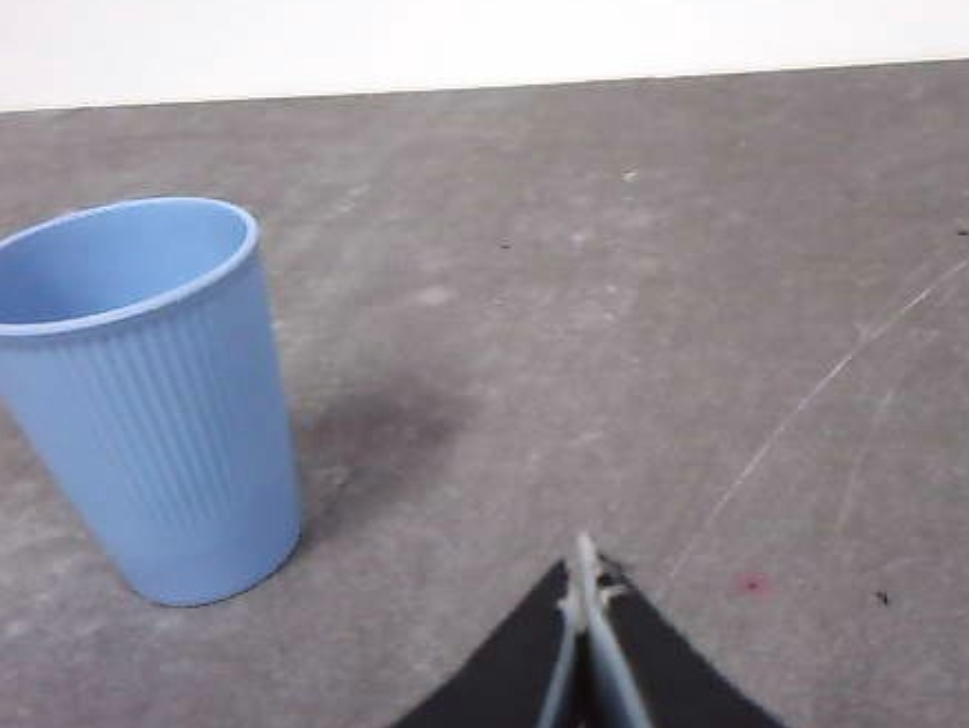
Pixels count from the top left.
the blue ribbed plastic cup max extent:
12cm.
